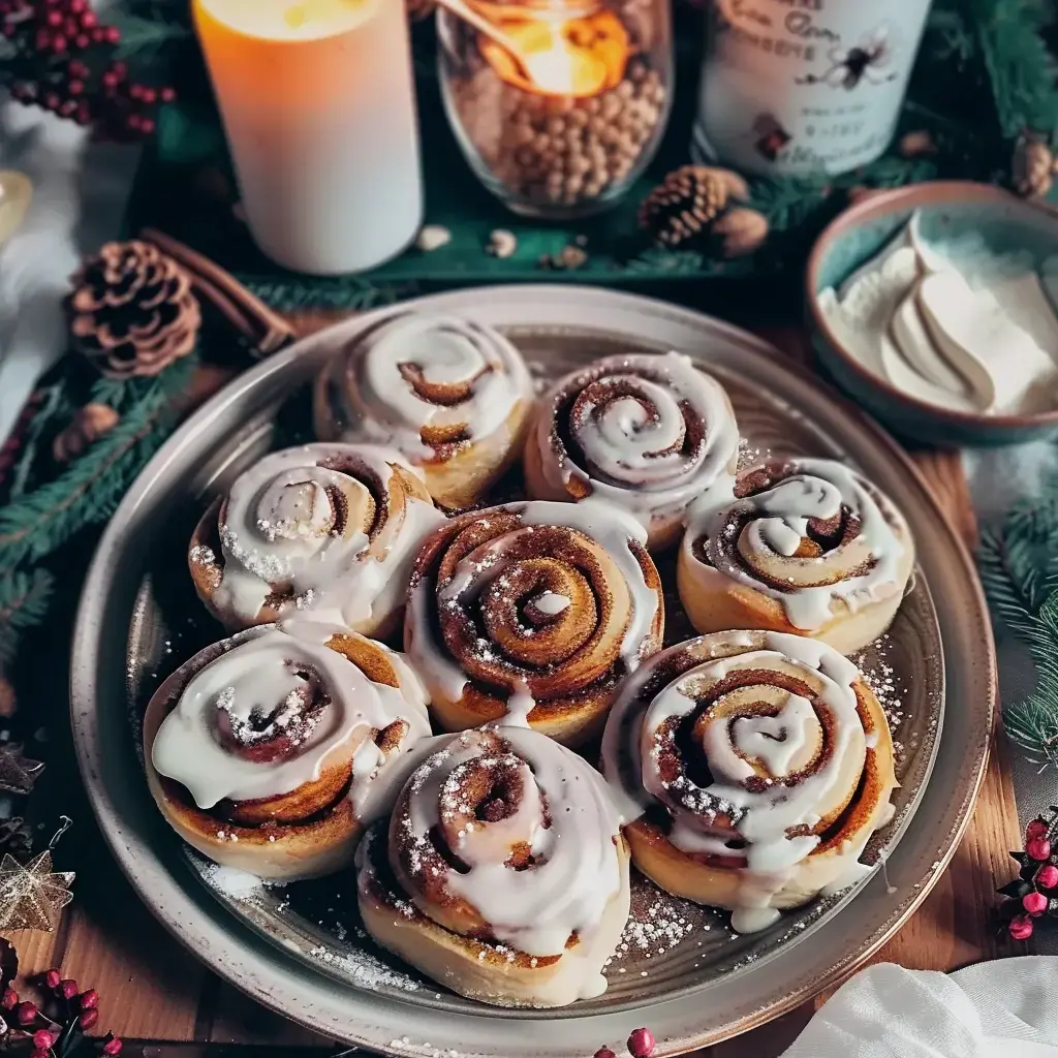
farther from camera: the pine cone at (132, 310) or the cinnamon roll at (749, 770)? the pine cone
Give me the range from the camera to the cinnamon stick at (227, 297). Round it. 70 centimetres
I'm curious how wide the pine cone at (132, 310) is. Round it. 5 centimetres
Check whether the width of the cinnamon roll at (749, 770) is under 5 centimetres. no
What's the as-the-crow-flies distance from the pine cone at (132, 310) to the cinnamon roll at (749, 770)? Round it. 29 centimetres
